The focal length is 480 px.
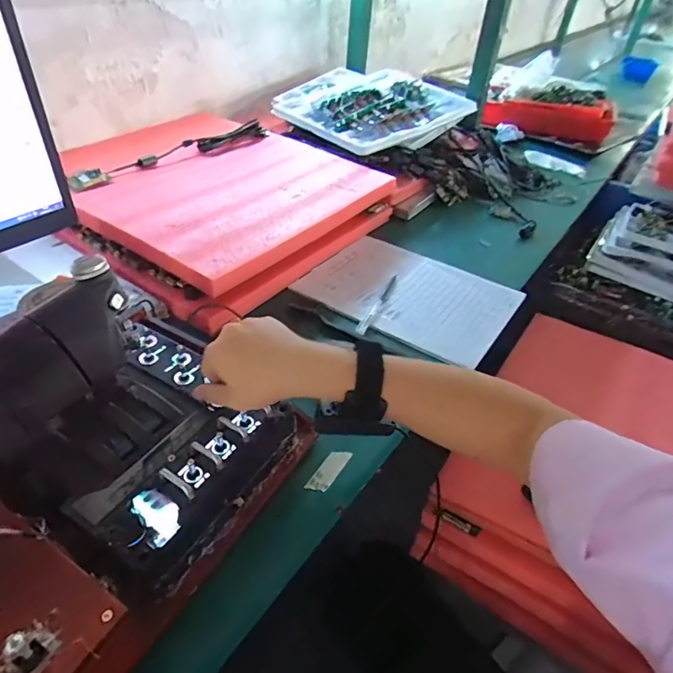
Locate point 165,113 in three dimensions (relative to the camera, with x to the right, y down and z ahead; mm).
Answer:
(-340, -443, 943)

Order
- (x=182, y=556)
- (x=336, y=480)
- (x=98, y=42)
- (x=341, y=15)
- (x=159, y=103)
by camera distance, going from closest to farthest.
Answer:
(x=182, y=556) < (x=336, y=480) < (x=98, y=42) < (x=159, y=103) < (x=341, y=15)

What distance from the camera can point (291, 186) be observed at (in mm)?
761

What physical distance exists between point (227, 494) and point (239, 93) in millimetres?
948

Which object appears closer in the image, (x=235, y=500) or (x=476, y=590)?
(x=235, y=500)

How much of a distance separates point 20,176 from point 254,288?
30.1cm

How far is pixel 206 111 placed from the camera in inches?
40.19

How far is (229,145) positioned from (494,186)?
0.52 m

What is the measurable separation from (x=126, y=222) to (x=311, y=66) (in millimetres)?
754

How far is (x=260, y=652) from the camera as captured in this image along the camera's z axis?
0.58 metres

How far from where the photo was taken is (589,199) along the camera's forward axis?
3.185 ft

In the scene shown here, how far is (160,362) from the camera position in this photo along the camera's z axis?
477 mm

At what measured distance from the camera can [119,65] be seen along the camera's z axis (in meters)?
0.82

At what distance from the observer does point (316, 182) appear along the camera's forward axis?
79.1cm

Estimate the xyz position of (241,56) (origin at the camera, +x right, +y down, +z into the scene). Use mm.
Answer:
(-202, -599, 1017)

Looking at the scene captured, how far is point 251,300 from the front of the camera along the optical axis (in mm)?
624

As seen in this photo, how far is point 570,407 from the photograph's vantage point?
0.90 m

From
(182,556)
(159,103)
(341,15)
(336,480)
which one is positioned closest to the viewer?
(182,556)

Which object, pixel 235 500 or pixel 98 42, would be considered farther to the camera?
pixel 98 42

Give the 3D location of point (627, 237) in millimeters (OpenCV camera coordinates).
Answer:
(514, -175, 840)

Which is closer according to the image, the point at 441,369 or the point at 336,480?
the point at 441,369

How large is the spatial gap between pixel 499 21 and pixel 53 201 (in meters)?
0.85

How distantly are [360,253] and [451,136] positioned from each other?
18.60 inches
